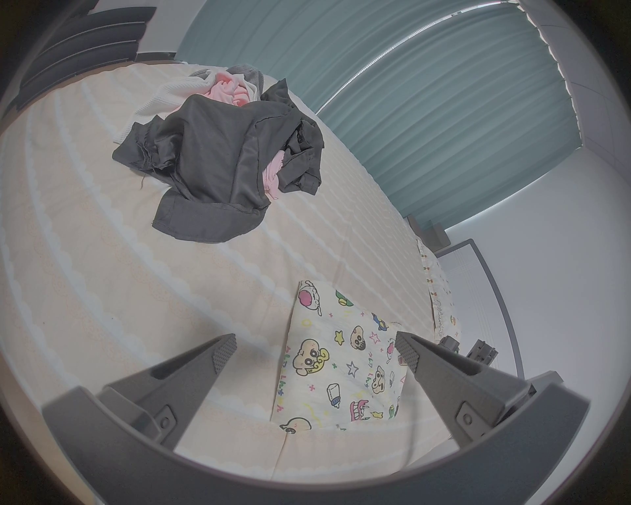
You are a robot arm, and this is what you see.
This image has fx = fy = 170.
1. What's the camera's distance to the spot at column 322, row 352?
The z-distance from the camera to the spot at column 322, row 352 is 19.3 cm.
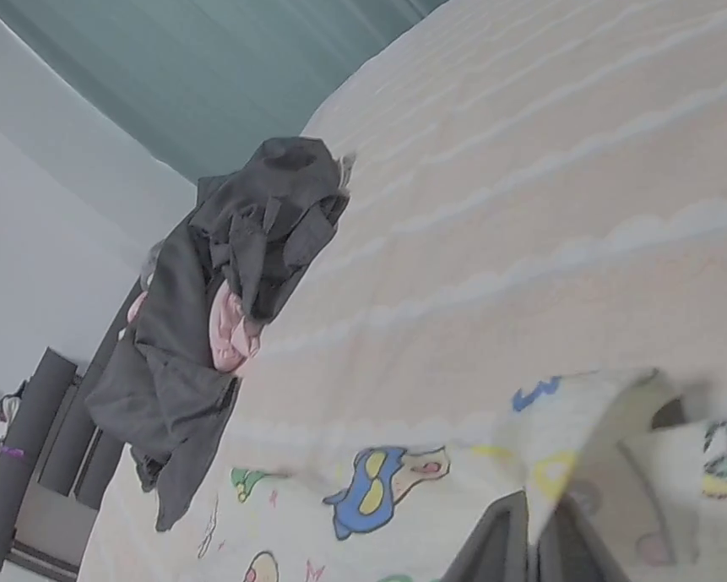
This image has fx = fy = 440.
2. What's the camera's distance to the spot at column 132, row 227?
The z-distance from the camera to the spot at column 132, row 227 is 225.9 cm.
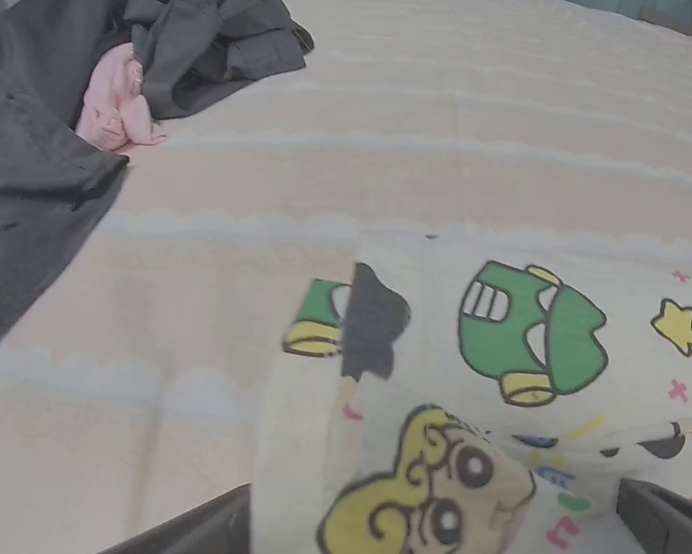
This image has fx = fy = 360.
3. What's the camera's distance to the spot at column 434, row 324?
The z-distance from the camera to the spot at column 434, row 324 is 10.0 cm.
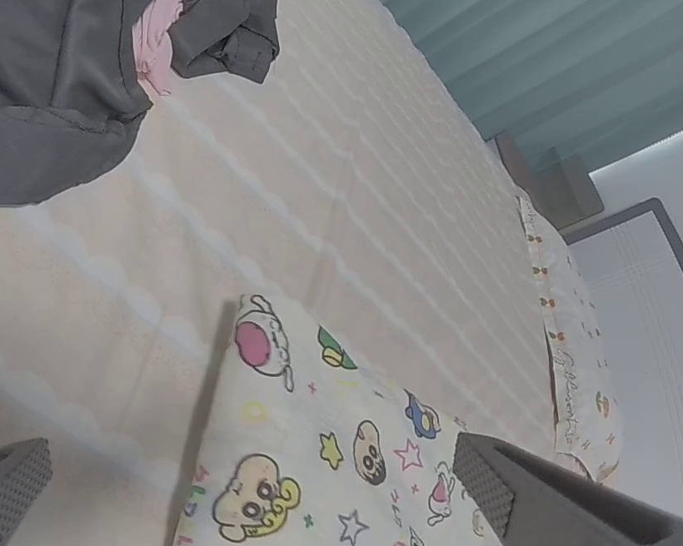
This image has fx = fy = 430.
4. What's the camera's distance to the spot at column 63, row 240?
The z-distance from the camera to the spot at column 63, row 240 is 19.8 cm.
